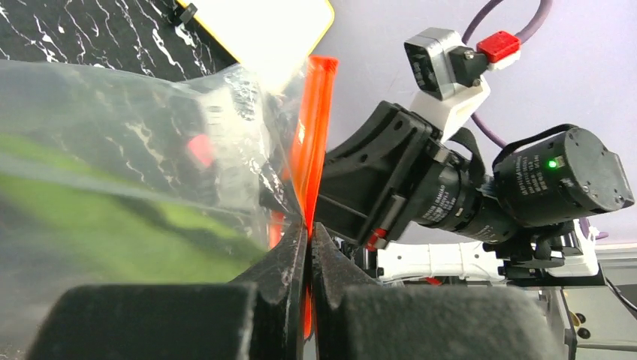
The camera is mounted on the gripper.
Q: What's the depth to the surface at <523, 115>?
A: Approx. 24.6 inches.
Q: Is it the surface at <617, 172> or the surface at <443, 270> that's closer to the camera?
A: The surface at <617, 172>.
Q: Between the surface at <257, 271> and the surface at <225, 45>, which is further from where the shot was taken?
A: The surface at <225, 45>.
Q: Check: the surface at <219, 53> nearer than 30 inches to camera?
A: Yes.
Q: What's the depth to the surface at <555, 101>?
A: Approx. 23.3 inches.
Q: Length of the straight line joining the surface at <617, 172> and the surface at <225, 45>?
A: Approx. 20.3 inches.
